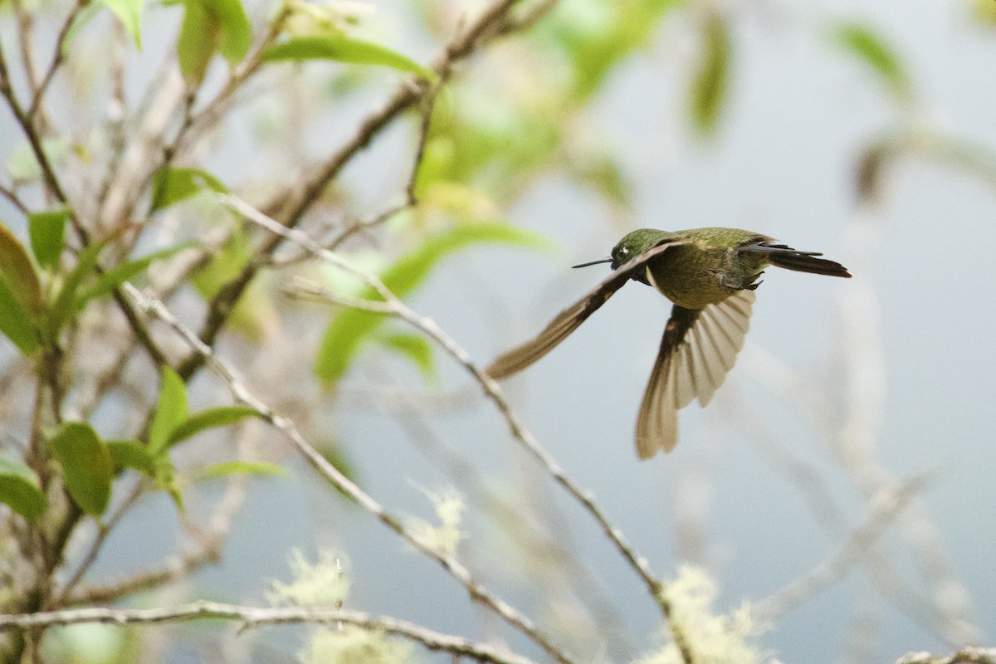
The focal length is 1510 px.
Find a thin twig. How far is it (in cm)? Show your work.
Location: (842, 553)
Opposite edges: (763, 620), (928, 479)
Apparent size = √((928 - 763)² + (620 - 479)²) = 217 px
Physical size ≈ 9.7 cm
Depth = focal length × physical size / apparent size = 1510 × 9.7 / 217 = 67.5 cm
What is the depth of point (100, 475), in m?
0.59
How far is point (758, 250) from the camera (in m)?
0.45
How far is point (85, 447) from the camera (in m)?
0.58
